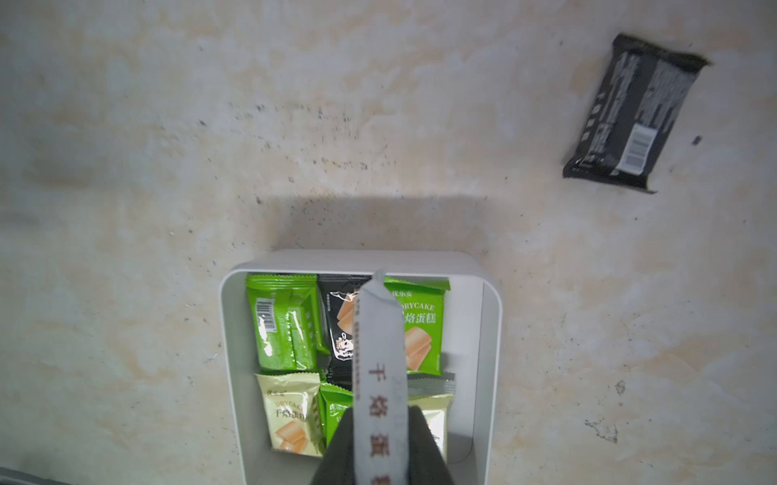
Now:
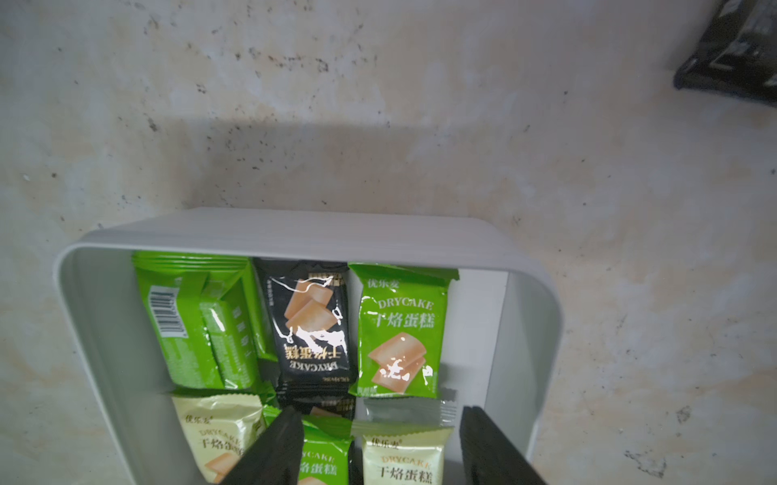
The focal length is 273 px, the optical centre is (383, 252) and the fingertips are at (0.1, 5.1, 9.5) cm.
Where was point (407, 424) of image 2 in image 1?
[420, 395]
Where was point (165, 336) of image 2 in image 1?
[264, 331]
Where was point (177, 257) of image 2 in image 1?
[272, 280]
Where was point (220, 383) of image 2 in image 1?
[293, 365]
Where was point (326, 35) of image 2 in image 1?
[366, 150]
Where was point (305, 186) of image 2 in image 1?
[351, 234]
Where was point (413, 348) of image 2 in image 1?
[423, 338]
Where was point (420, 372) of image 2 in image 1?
[428, 355]
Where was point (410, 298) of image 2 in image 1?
[419, 303]
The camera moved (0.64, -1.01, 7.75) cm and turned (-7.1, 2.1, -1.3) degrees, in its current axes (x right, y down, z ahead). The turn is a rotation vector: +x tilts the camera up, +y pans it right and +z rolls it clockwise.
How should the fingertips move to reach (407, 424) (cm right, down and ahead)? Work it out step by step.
In image 1: (420, 395)
Lens distortion: small
With the camera's turn undone = (420, 395) rotated by (7.1, -2.1, 1.3) degrees = (405, 354)
Shift in y = 354 - 424 = -70 px
Pixels from centre = 354 - 252 = 102 px
Depth = (focal length * move down - pixels from centre * move ahead) / shift = (273 * (-1.01) - 102 * 7.75) / (-70) = (-275.73 - 790.5) / (-70) = -1066.23 / (-70) = 15.2 cm
Right of the camera ≈ 1.4 cm
Down from the camera ≈ 8.9 cm
From the fingertips = (right, down, depth) - fingertips = (1.4, 8.9, 15.2) - (0.1, 5.1, 9.5) = (1.3, 3.8, 5.7) cm
Between the fingers? no
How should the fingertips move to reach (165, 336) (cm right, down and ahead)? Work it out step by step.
In image 1: (264, 331)
Lens distortion: small
With the camera's turn undone = (264, 331) rotated by (7.1, -2.1, 1.3) degrees = (254, 294)
Shift in x = 254 - 165 = 89 px
Pixels from centre = 254 - 383 = -129 px
Depth = (focal length * move right - pixels from centre * move ahead) / shift = (273 * 0.64 - (-129) * 7.75) / 89 = (174.72 - (-999.75)) / 89 = 1174.47 / 89 = 13.2 cm
Right of the camera ≈ -10.5 cm
Down from the camera ≈ 3.8 cm
From the fingertips = (right, down, depth) - fingertips = (-10.5, 3.8, 13.2) - (0.1, 5.1, 9.5) = (-10.6, -1.3, 3.7) cm
Between the fingers? no
